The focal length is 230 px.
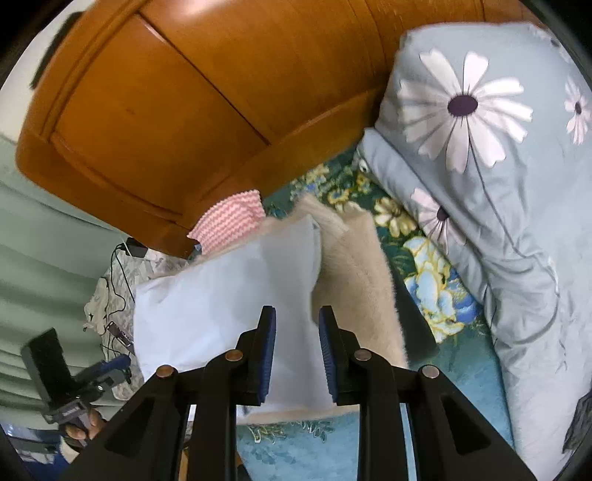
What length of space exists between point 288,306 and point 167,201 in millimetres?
391

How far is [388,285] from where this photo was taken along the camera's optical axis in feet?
0.572

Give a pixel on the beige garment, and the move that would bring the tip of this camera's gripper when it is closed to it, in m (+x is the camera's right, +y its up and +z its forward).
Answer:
[355,266], offset (0.046, 0.026, 0.043)

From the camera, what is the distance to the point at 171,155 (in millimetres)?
333

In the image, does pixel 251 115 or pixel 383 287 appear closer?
pixel 383 287

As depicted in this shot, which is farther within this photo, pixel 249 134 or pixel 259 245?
pixel 249 134

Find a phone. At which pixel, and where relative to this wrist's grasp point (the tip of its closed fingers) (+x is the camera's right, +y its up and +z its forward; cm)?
(118, 333), offset (-43.6, -16.3, 28.3)

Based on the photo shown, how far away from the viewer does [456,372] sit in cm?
27.5

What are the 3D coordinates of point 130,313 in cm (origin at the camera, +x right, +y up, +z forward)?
(-53.5, -19.8, 57.9)

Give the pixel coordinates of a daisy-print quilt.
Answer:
[481, 148]

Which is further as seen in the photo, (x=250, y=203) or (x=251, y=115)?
(x=250, y=203)

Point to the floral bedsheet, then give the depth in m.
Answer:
(426, 296), 0.342 m

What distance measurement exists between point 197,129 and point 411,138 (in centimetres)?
34.6

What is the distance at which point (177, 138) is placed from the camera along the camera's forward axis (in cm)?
31.1

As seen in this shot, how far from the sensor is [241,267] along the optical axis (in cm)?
20.3

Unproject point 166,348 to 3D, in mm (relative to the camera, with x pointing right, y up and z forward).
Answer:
(-142, -106, 208)

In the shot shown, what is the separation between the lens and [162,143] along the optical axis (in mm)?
305

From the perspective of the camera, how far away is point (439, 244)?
0.326 m

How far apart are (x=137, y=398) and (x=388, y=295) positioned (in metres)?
0.174

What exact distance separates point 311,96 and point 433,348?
0.433 metres

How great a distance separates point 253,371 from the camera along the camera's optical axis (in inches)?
2.76
